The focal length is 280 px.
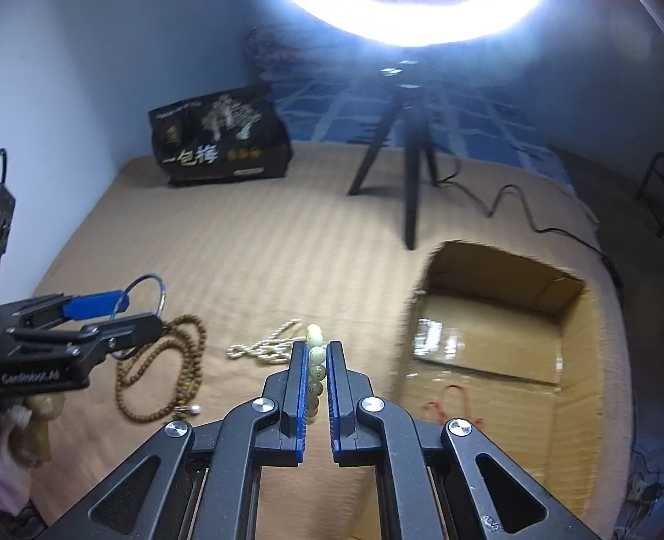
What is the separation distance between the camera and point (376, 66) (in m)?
0.811

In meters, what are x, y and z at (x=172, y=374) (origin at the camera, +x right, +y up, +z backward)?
(-0.160, -0.106, -0.238)

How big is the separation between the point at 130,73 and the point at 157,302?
644mm

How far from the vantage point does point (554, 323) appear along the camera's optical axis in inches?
8.77

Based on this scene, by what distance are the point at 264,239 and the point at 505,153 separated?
499 millimetres

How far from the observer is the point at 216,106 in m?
0.348

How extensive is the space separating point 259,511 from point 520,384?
246 millimetres

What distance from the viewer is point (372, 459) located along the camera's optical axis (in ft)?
0.218

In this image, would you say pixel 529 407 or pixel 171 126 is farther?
pixel 171 126

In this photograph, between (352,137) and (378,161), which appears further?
(352,137)

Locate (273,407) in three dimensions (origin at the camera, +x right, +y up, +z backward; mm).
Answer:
(-17, -41, -75)

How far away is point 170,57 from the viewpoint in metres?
0.550

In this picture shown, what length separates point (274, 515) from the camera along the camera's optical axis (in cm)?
15.6

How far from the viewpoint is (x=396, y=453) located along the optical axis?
0.059 metres

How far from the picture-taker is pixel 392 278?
0.292 meters

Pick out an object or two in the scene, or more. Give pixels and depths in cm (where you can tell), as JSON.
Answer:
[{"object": "brown wooden bead necklace", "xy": [170, 376]}, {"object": "green pendant", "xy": [453, 404], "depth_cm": 19.8}, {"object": "open cardboard box", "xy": [497, 339], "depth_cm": 22.5}]

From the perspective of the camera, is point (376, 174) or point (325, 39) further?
point (325, 39)

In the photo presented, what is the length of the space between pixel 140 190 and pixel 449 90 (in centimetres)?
93.3
